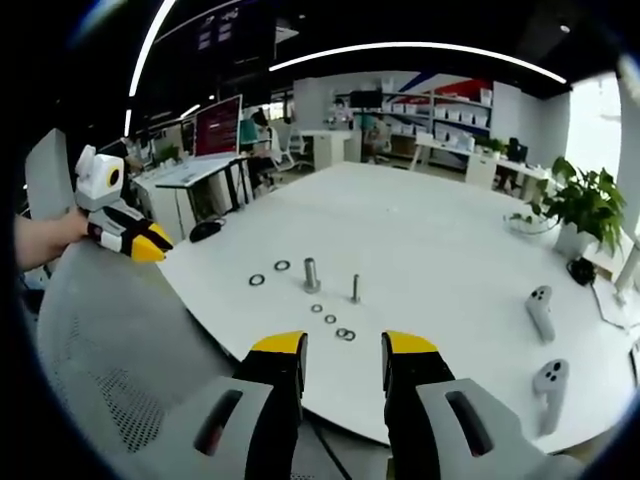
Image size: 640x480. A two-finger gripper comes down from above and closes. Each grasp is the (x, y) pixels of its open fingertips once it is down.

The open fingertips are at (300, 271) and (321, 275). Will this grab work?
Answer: Yes

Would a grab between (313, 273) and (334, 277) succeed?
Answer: No

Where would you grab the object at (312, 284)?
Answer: [[297, 270], [324, 276]]

